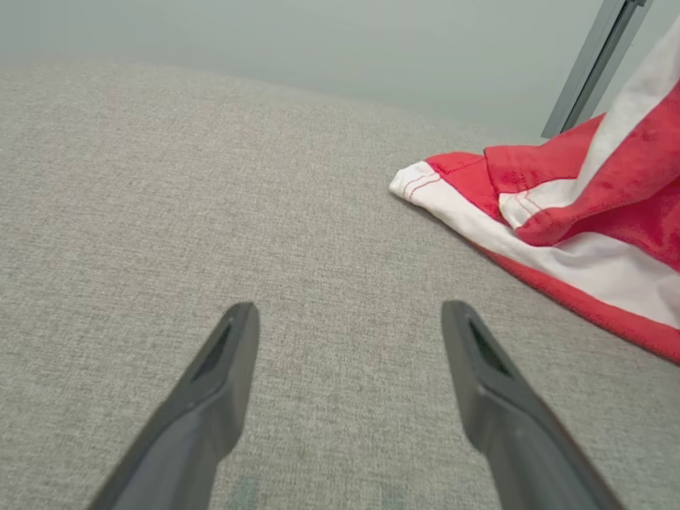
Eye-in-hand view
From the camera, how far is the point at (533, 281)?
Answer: 22.1 centimetres or so.
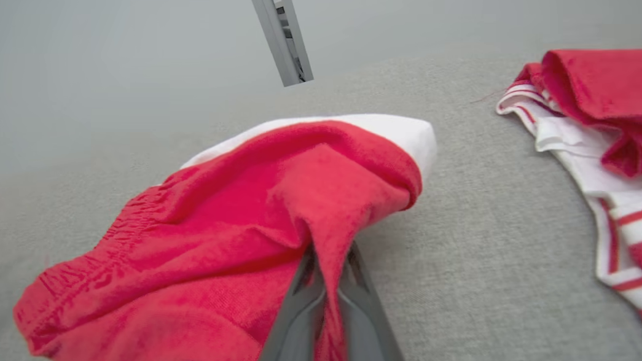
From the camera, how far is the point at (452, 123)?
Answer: 21.4 centimetres or so.
